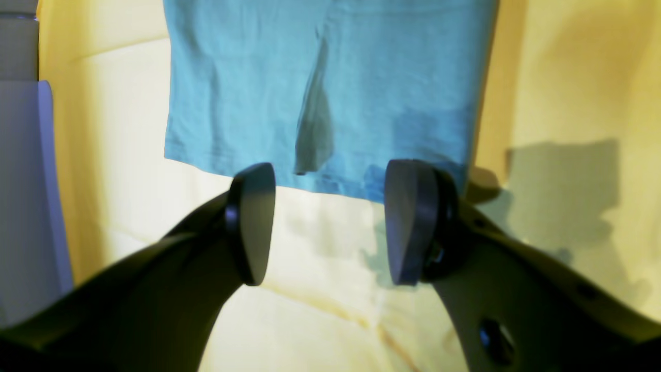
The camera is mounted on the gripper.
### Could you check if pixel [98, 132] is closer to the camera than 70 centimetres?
yes

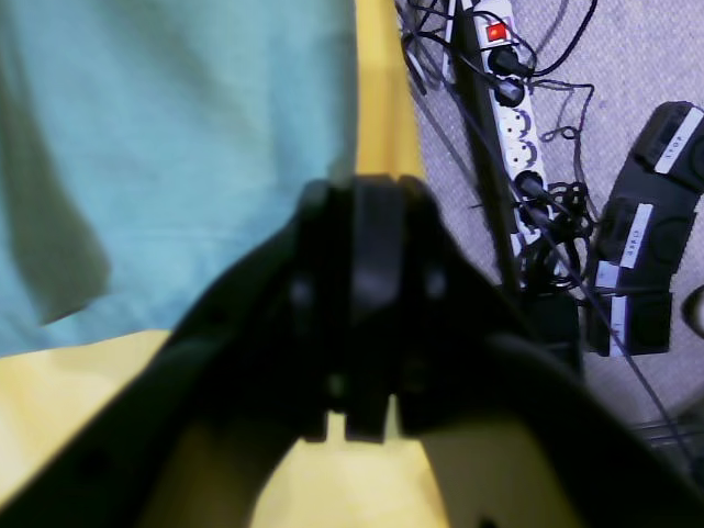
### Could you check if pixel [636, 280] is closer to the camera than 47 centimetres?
no

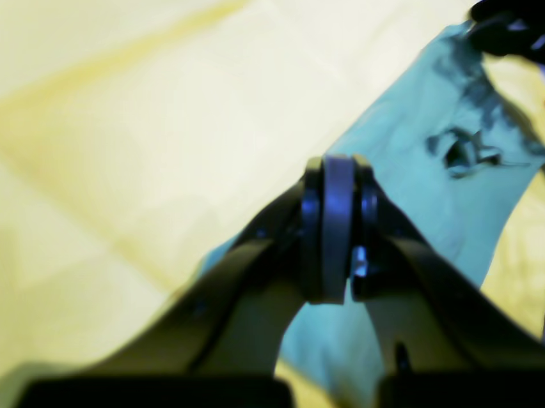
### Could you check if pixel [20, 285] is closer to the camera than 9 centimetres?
no

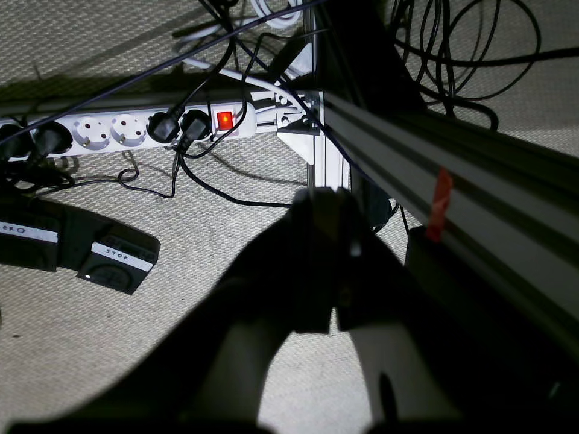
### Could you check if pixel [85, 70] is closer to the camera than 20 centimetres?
no

